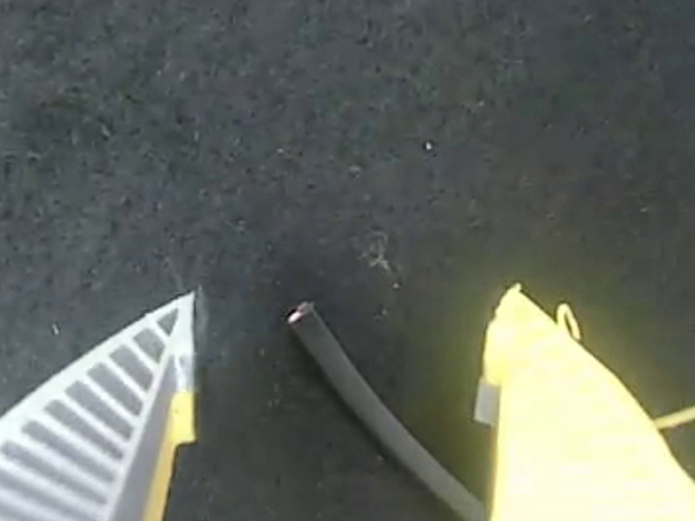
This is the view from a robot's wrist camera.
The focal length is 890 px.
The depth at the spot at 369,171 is 13.8 centimeters.
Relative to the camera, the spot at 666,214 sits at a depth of 14.9 centimeters.
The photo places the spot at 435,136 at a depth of 13.9 centimeters.
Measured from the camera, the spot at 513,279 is 14.6 centimeters away.
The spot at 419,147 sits 13.9 centimeters from the camera.
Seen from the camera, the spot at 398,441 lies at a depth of 14.6 centimeters.
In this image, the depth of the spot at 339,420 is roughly 14.4 centimeters.
